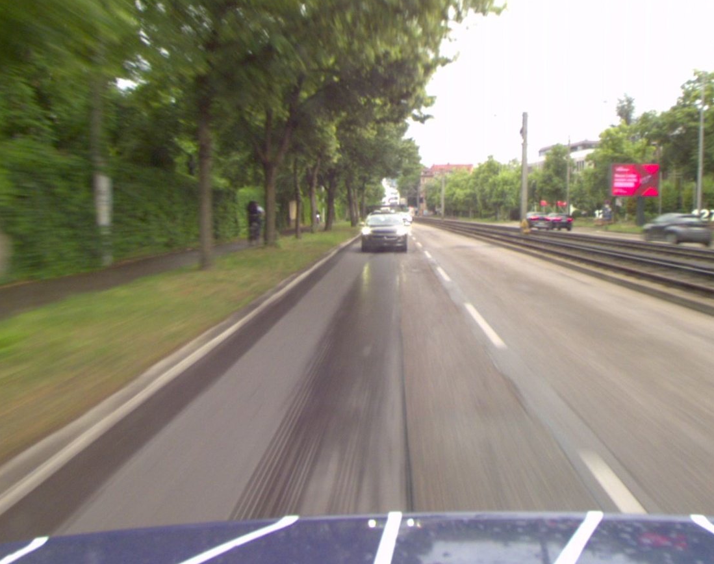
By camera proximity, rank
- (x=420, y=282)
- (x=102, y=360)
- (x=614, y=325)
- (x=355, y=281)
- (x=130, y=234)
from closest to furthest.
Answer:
(x=102, y=360), (x=614, y=325), (x=420, y=282), (x=355, y=281), (x=130, y=234)

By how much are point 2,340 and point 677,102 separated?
50812 mm

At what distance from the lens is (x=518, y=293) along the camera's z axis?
36.2 ft

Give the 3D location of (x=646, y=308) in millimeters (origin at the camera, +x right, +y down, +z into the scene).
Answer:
(4537, 396, 9045)

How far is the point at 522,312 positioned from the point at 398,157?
28.0 m

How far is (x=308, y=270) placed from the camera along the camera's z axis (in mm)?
15363

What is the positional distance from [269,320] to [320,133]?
1307 centimetres

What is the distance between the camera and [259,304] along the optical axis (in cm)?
1027

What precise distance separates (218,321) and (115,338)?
1.70m

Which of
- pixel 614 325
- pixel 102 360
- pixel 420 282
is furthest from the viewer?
pixel 420 282

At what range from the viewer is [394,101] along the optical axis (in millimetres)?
19866

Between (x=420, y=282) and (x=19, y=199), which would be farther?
(x=420, y=282)

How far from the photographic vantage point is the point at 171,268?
15.0 meters

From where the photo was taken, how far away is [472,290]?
11453 millimetres

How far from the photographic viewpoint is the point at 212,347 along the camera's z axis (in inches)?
283

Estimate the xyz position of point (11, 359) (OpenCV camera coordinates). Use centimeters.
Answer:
(-301, 65, 553)

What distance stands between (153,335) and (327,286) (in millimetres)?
6206

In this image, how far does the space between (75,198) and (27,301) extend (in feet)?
11.8

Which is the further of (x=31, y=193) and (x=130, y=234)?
(x=130, y=234)

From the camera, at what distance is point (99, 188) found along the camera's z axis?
44.4 ft

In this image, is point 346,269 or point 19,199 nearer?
point 19,199

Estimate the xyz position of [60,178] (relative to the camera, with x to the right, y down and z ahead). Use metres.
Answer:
(-6.02, -2.16, 12.38)

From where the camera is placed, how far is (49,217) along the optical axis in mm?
11863
